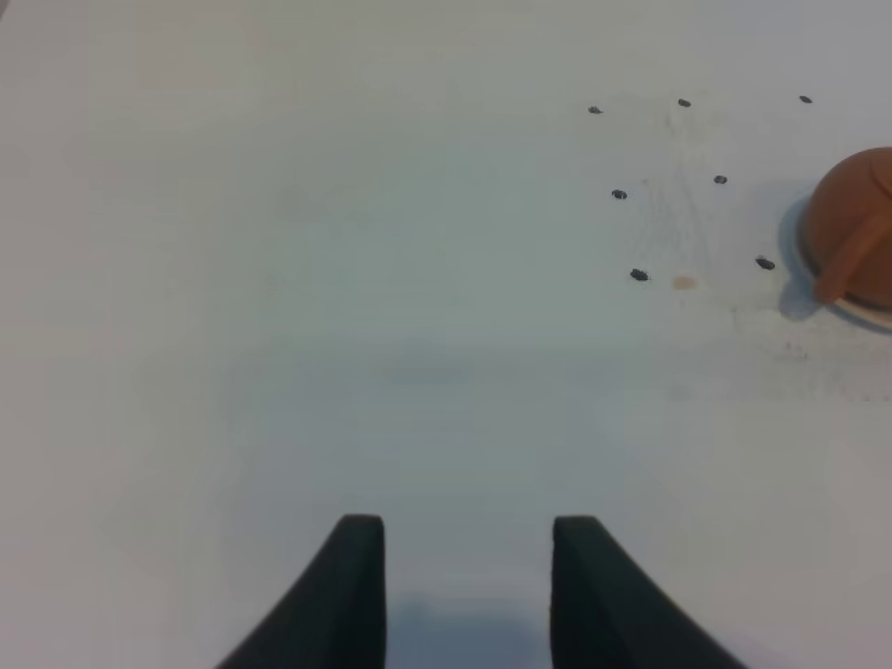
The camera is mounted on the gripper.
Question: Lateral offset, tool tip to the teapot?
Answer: right: 197 mm

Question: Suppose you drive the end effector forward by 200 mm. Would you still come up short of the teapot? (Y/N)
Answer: Y

